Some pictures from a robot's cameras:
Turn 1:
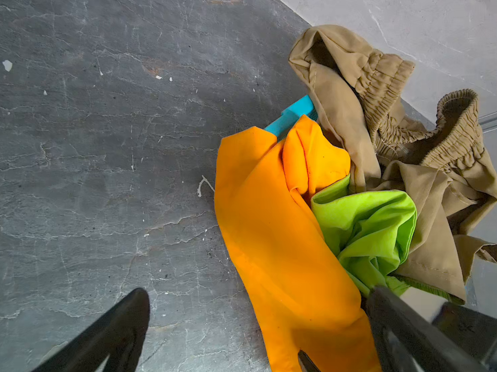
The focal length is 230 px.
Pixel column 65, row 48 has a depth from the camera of 23.8 cm.
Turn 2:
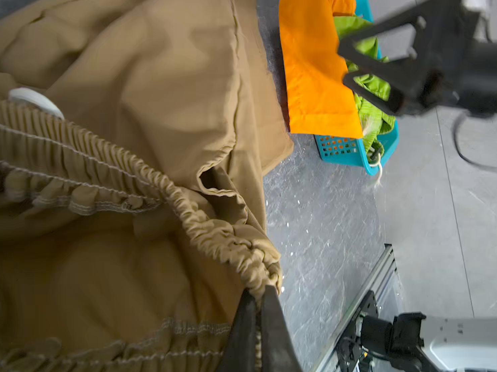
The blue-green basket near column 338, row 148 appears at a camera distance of 43.3 cm.
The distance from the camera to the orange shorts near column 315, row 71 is 36.4 cm.
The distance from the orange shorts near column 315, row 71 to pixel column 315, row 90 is 2.9 cm.
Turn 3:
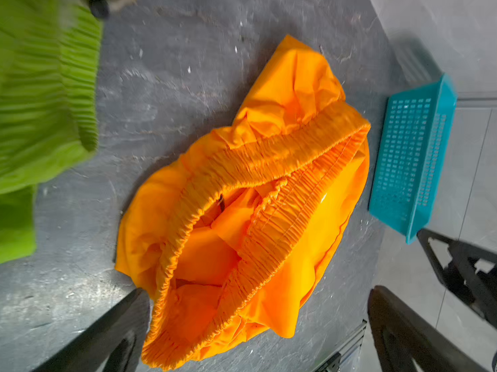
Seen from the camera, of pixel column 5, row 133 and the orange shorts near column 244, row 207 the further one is the orange shorts near column 244, row 207.
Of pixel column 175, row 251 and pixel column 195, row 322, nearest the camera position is pixel column 175, row 251.
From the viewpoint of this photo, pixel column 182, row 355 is 17.9 cm away.
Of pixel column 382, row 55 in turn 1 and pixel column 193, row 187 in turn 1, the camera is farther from pixel column 193, row 187 in turn 1.
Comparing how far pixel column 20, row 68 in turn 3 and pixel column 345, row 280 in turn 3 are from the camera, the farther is pixel column 345, row 280 in turn 3.
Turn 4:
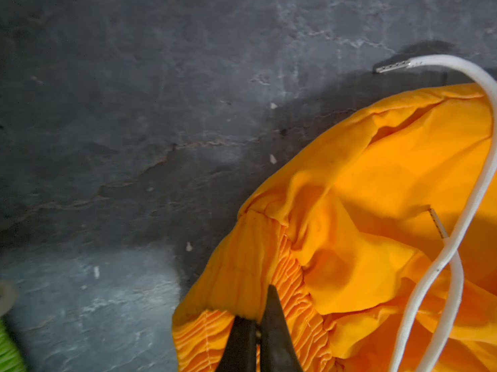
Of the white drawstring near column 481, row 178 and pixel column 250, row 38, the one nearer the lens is pixel column 250, row 38.
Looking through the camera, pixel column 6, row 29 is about 7.8 cm away.
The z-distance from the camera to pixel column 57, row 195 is 9.3 cm.
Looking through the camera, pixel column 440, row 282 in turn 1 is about 18.8 cm away.
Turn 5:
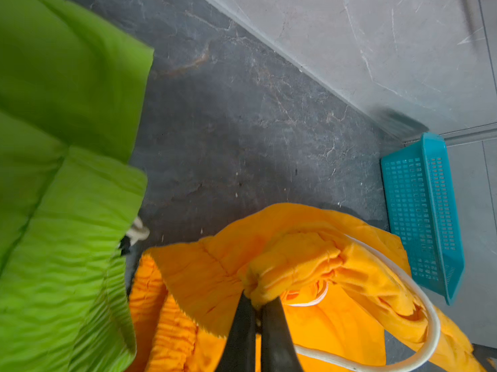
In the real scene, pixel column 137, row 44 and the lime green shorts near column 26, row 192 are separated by 10.1 cm, point to point.
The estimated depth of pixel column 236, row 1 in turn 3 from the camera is 21.2 cm.
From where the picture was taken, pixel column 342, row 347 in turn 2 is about 45.3 cm away.
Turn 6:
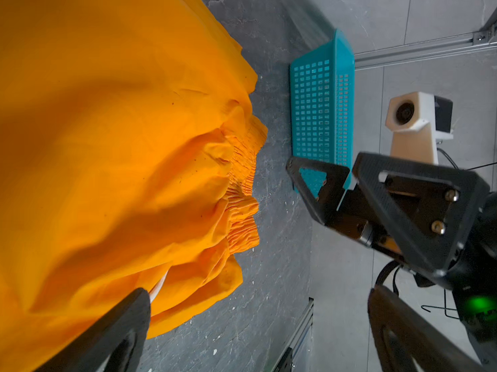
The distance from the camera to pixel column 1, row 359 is 12.5 cm.
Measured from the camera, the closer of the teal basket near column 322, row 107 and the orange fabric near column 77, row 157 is the orange fabric.
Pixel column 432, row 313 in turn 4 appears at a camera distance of 13.8 cm.
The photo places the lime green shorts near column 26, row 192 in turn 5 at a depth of 10.8 cm.
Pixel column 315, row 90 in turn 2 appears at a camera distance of 37.5 cm.
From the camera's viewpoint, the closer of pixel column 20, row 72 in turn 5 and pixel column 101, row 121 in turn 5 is pixel column 20, row 72 in turn 5.
